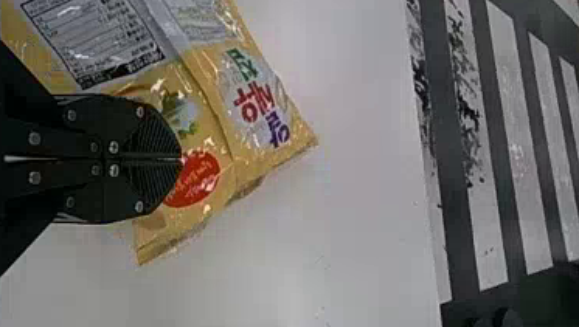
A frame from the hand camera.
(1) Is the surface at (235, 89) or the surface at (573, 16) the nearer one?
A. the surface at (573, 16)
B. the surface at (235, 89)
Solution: B. the surface at (235, 89)
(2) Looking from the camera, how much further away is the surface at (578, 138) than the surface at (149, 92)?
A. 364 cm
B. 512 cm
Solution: A. 364 cm
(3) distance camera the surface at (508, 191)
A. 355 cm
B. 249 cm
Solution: B. 249 cm
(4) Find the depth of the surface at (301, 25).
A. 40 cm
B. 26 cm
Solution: A. 40 cm
